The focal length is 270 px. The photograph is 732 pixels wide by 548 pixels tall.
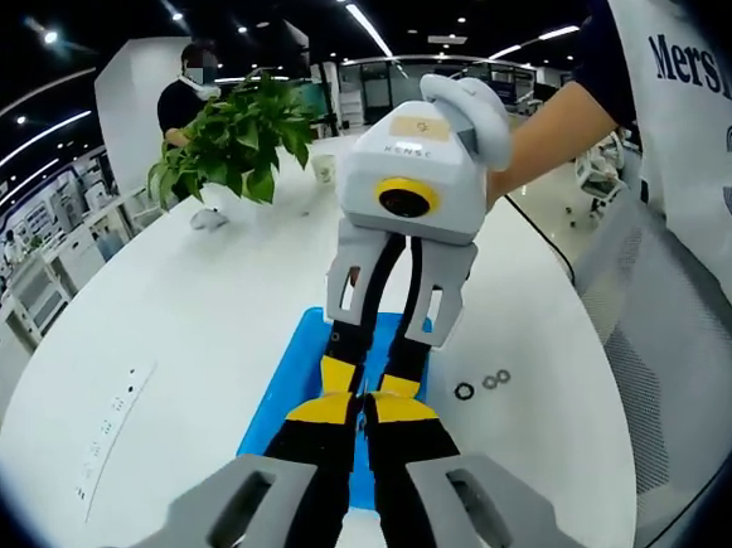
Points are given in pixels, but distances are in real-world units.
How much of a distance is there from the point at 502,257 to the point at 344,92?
656.6 centimetres

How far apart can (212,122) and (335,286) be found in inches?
19.03

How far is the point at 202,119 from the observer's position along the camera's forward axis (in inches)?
16.42

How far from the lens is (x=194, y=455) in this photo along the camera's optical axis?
0.580ft

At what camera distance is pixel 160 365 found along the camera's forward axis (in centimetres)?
26.6

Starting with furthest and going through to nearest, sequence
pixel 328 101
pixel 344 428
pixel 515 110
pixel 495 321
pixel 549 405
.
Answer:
pixel 515 110
pixel 328 101
pixel 495 321
pixel 549 405
pixel 344 428

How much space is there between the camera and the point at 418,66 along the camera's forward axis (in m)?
4.655

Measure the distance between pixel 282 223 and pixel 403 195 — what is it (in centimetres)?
49.7

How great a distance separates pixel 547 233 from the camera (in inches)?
73.08

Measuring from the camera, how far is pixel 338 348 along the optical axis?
0.150 meters

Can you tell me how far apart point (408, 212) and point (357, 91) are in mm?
6708

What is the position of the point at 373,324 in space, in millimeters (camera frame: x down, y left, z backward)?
(31, -5, -160)

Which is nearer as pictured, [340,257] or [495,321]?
[340,257]

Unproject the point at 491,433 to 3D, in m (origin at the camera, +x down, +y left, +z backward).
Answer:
(0.140, -0.111, -0.184)

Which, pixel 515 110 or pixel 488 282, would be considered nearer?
pixel 488 282

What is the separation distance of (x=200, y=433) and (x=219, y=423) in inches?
1.05

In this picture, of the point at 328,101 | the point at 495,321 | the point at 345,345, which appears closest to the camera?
the point at 345,345

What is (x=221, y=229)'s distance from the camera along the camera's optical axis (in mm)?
583

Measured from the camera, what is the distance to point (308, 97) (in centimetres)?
142.1

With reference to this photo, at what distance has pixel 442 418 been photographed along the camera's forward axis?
206 mm

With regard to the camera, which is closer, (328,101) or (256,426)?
(256,426)

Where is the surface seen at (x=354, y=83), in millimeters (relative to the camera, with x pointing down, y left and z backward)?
(-4502, 239, -5140)

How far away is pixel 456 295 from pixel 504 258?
0.290 metres
